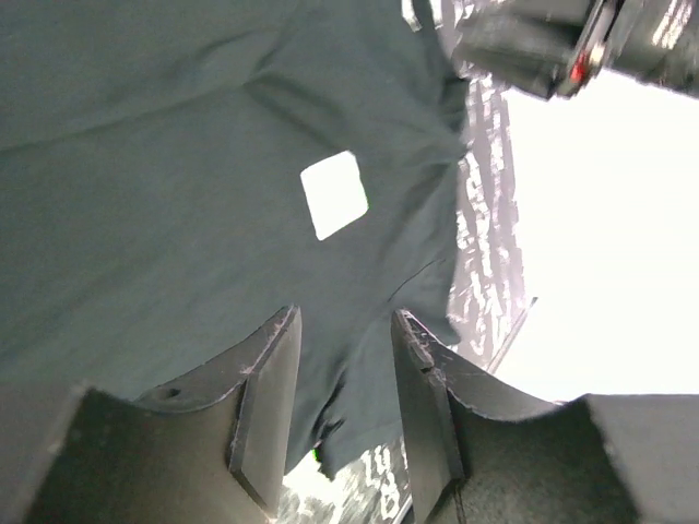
Give me the range from the camera to the label at x=335, y=195.
about 30.0 centimeters
Taking the spot at x=359, y=40 as the closer one, how much farther is the spot at x=629, y=218?
about 27.0 centimeters
Say the depth of the spot at x=662, y=236.
about 56.3 centimeters
Is the spot at x=233, y=166 nearer to the camera than the spot at x=504, y=190, or the other way round?
the spot at x=233, y=166
Distance of the spot at x=6, y=201 from the lens?
about 16.1 centimeters
Can you measure the spot at x=662, y=236 to the spot at x=233, y=166?
about 58.3 centimeters
the depth at the spot at x=71, y=124?
about 17.5 centimeters
